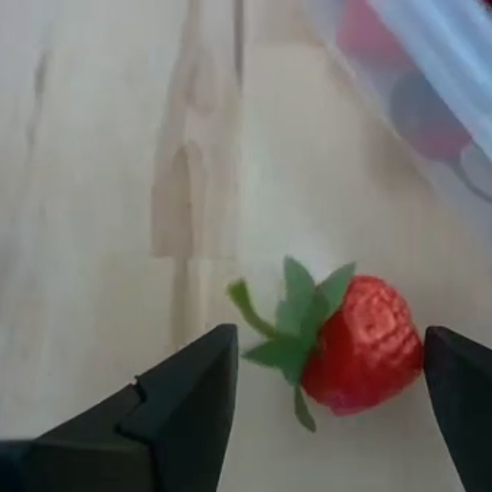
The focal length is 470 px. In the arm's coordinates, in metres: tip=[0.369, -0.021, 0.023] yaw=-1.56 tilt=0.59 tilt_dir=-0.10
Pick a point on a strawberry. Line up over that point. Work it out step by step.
Strawberry: pixel (362, 346)
Going straight down, the gripper lands at: (333, 345)
Error right in the picture ≈ 0.004 m
Error up in the picture ≈ -0.001 m
Picture right, in the arm's axes = (cos(yaw), sin(yaw)) = (cos(-1.56), sin(-1.56)) = (0.011, -1.000)
Picture up, in the arm's axes = (-sin(yaw), cos(yaw)) = (1.000, 0.011)
Move = error right × picture right + error up × picture up = 0.004 × (0.011, -1.000) + (-0.001) × (1.000, 0.011) = (-0.001, -0.004) m
Goal = tip + move = (0.369, -0.021) + (-0.001, -0.004) = (0.368, -0.025) m
Length of the move = √((-0.001)² + (-0.004)²) = 0.004 m
Lined up to begin with (within 0.02 m)? 0.004 < 0.02, so yes
